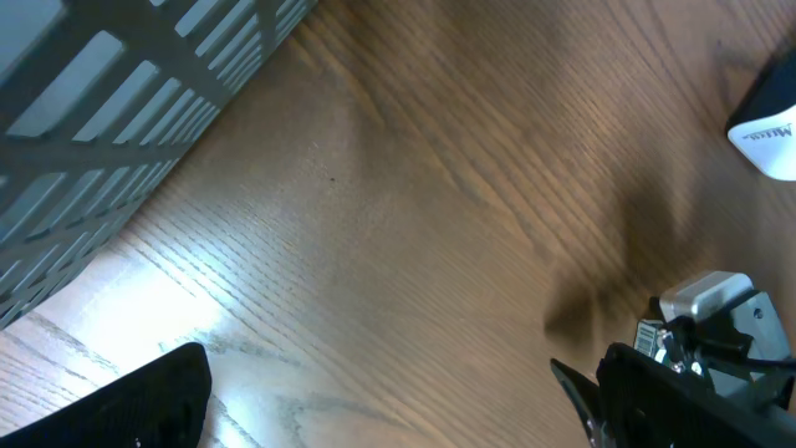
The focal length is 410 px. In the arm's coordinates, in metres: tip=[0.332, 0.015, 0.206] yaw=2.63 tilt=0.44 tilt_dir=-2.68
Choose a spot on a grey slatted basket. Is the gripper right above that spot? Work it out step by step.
Grey slatted basket: pixel (126, 70)
Spot straight below the gripper: (326, 242)
Error right in the picture ≈ -0.068 m
Error up in the picture ≈ 0.074 m
Picture right, in the arm's axes = (cos(yaw), sin(yaw)) = (cos(2.63), sin(2.63)) = (-0.872, 0.490)
Picture up, in the arm's axes = (-sin(yaw), cos(yaw)) = (-0.490, -0.872)
Move = error right × picture right + error up × picture up = -0.068 × (-0.872, 0.490) + 0.074 × (-0.490, -0.872) = (0.023, -0.098) m
Target = tip + move = (0.332, 0.015) + (0.023, -0.098) = (0.355, -0.083) m
Length of the move = √(0.023² + (-0.098)²) = 0.101 m
Lined up (within 0.02 m)? 0.101 ≥ 0.02, so no
